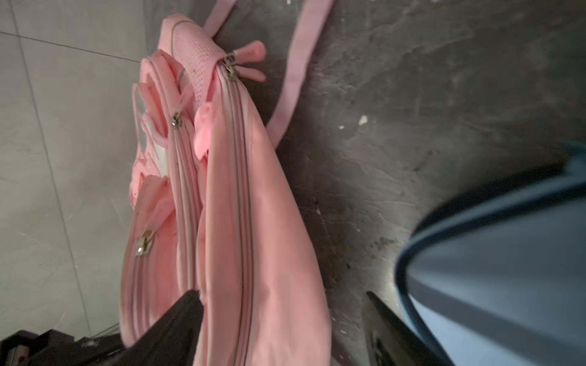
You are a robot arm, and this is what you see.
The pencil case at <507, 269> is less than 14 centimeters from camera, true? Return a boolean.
true
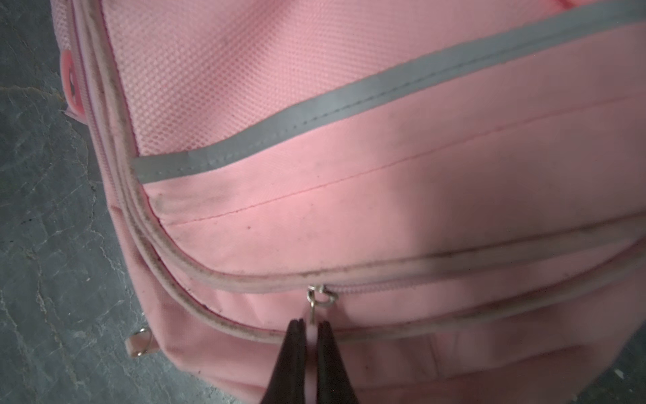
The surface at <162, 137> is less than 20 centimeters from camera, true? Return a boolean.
true
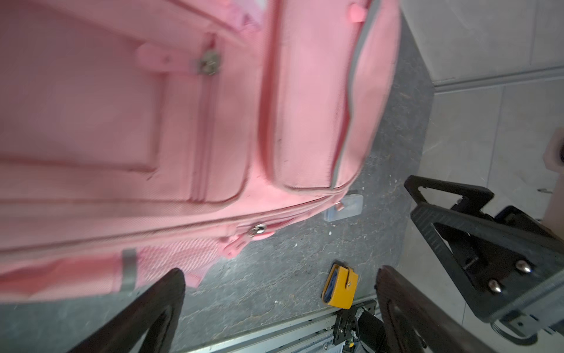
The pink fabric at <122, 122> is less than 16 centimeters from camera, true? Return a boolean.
true
